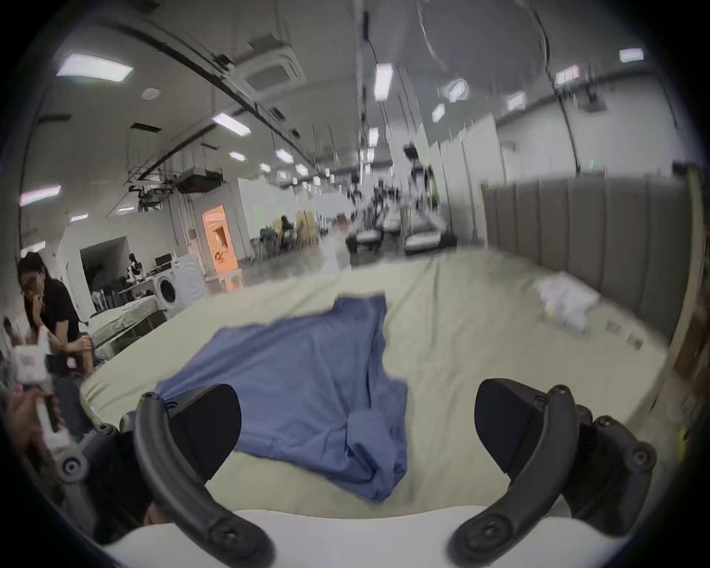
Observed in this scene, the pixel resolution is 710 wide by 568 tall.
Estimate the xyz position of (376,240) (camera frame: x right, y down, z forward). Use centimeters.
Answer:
(42.3, -86.3, 407.1)

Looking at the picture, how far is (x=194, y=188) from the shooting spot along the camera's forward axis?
17.991ft

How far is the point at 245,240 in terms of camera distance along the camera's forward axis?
7.09m

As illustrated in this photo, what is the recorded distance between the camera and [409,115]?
16.103 ft

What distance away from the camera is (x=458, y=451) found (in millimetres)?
197

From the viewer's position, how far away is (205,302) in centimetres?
119.7

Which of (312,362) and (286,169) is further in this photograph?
(286,169)

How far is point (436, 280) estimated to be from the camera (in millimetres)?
792

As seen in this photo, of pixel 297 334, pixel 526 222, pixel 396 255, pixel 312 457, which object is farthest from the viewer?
pixel 396 255

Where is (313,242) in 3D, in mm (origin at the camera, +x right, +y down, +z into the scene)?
(-1662, -1672, 8175)

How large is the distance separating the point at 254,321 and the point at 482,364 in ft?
2.41

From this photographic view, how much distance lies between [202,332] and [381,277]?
2.717ft

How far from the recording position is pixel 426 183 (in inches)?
92.09

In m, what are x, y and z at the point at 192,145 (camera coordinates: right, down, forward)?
(-6.407, -5.495, 5.457)

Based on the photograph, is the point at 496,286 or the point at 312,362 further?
the point at 496,286

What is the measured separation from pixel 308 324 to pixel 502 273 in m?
0.74

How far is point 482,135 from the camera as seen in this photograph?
2036mm

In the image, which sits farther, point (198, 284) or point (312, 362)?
point (198, 284)

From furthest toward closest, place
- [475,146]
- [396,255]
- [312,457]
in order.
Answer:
[396,255] > [475,146] > [312,457]

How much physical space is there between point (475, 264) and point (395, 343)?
2.117 feet

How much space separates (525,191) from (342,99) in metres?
7.75

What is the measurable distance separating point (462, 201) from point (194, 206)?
29.221ft

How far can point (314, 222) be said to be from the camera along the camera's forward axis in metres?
8.19
